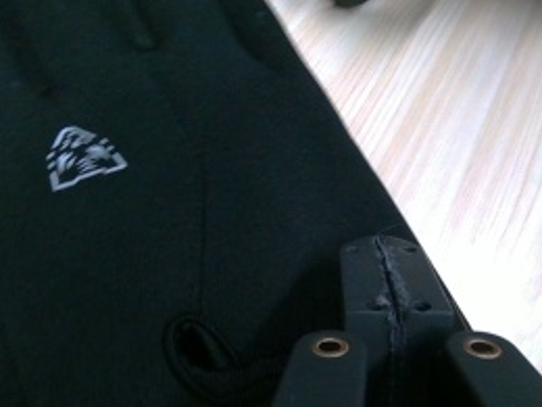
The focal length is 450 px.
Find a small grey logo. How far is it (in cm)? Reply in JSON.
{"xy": [84, 157], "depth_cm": 10.8}
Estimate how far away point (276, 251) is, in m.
0.11
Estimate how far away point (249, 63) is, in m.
0.15
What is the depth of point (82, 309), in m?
0.09
